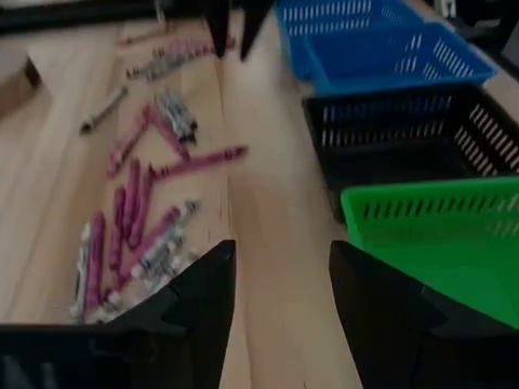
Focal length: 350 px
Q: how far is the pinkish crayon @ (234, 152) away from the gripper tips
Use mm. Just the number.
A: 233
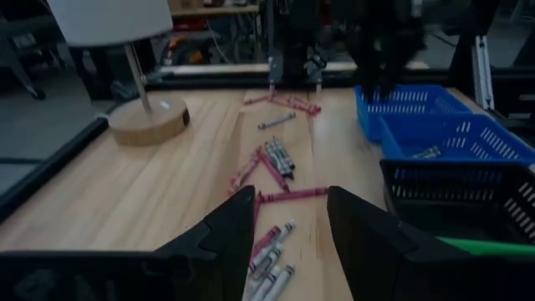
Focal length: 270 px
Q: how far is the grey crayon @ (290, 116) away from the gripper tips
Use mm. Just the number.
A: 420
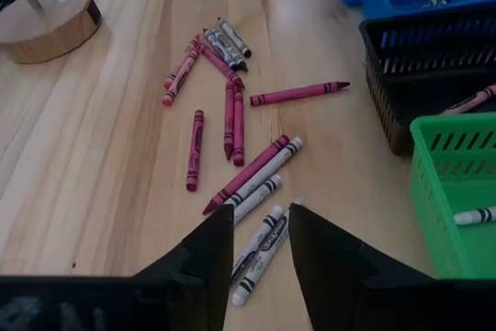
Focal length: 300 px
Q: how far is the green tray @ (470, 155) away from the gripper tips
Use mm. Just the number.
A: 162
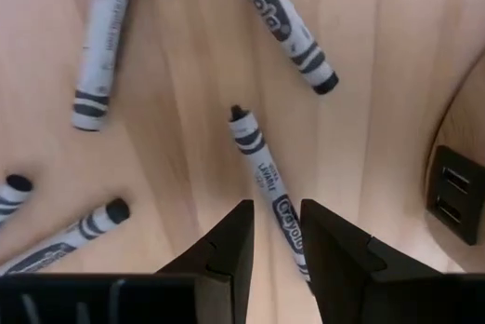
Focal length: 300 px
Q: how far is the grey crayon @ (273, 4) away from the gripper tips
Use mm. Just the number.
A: 66
